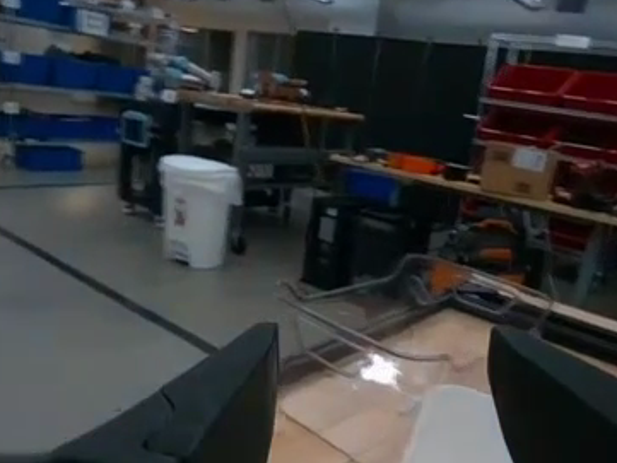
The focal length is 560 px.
Tell me which of pixel 231,250 and pixel 117,282 sits nearer to the lens.
(a) pixel 231,250
(b) pixel 117,282
(b) pixel 117,282

Tell me which of pixel 438,137 and pixel 231,204 sits nearer to the lens.
(a) pixel 231,204
(b) pixel 438,137
(a) pixel 231,204

